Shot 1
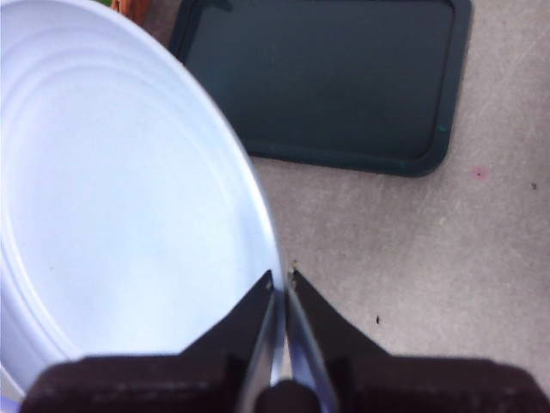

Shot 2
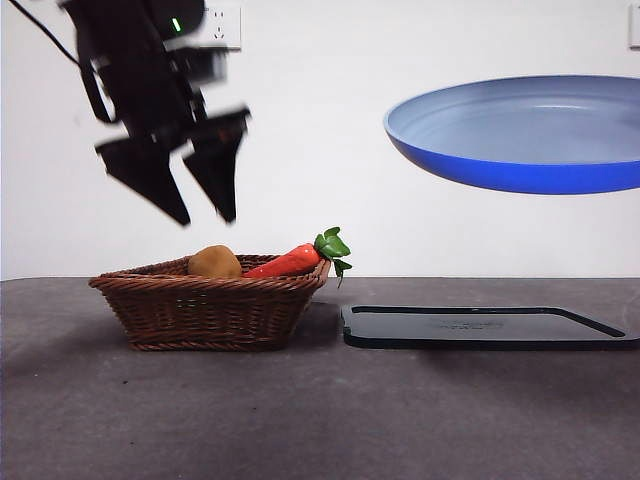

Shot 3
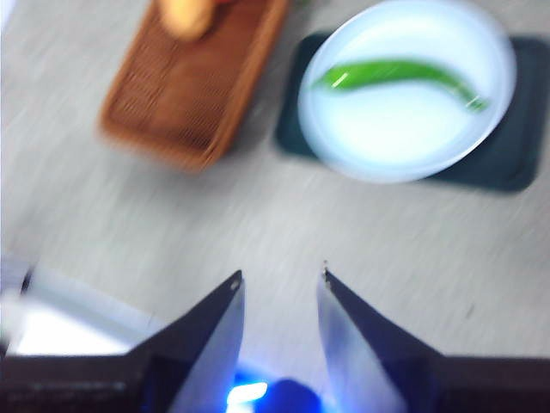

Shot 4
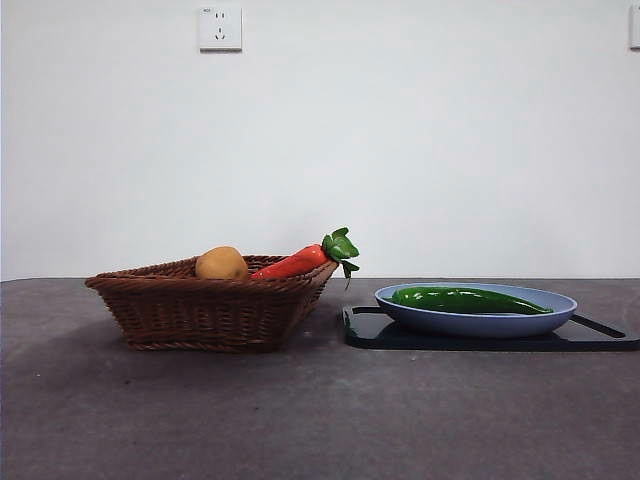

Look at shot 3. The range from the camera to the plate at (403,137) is 39.9 cm.
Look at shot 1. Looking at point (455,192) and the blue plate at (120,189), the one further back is point (455,192).
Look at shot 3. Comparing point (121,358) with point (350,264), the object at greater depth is point (350,264).
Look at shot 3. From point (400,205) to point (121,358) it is 36.1 cm.
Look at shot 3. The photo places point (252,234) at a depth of 44.2 cm.
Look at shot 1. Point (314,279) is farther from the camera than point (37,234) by 11.2 cm.
